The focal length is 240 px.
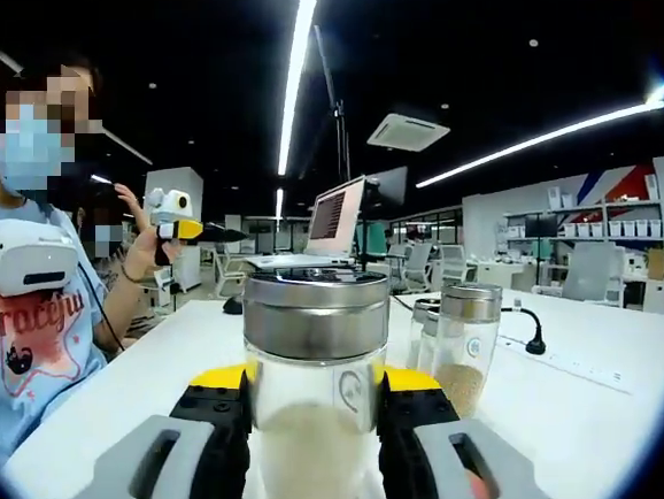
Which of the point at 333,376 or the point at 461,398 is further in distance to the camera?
the point at 461,398

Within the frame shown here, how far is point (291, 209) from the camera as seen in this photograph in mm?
5305

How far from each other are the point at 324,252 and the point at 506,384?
0.650 m

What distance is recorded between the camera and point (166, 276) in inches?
93.24

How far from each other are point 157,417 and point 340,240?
0.670 meters

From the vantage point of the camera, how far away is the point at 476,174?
4.438 meters

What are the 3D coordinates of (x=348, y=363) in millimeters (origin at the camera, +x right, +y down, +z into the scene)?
(6, 36, 71)

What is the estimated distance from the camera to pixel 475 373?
149 millimetres

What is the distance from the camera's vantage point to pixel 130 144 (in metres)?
2.715

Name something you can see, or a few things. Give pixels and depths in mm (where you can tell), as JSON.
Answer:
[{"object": "seasoning bottle", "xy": [314, 397], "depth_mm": 68}, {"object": "desk", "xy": [594, 419]}]

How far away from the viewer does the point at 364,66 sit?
188.2 cm

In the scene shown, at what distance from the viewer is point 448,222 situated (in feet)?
16.749

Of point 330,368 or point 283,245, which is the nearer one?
point 330,368

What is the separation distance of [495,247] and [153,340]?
549.7cm

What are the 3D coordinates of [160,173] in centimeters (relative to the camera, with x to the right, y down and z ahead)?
(-339.7, -157.8, 378.2)

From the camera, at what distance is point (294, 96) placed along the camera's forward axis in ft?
6.950

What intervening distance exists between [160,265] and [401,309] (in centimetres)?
56.6

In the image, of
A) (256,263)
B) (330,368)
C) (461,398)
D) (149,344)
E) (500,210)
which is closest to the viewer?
(330,368)
